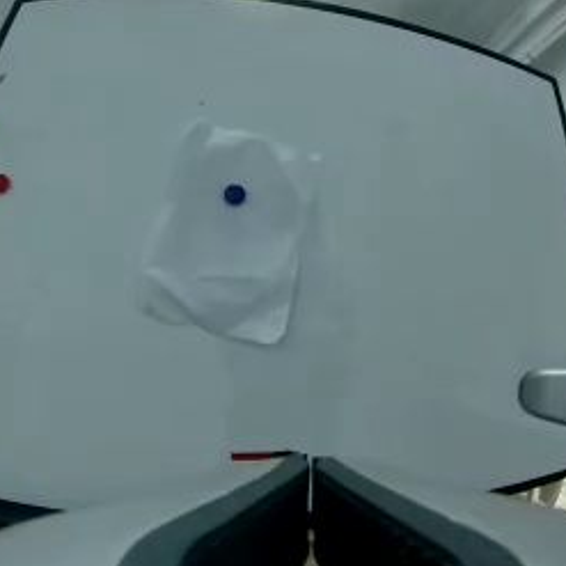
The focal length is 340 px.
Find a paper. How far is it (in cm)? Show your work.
Pixel: (223, 253)
Edges: (159, 217), (298, 248)
Size in pixels = √((298 - 159)² + (248 - 217)²) = 142 px
True size ≈ 20.1 cm
Distance = focal length × true size / size in pixels = 340 × 20.1 / 142 = 48.1 cm
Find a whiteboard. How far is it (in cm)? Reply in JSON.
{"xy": [441, 283], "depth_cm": 52.4}
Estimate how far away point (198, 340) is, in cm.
44.6
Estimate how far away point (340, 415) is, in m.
0.468
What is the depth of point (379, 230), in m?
0.515
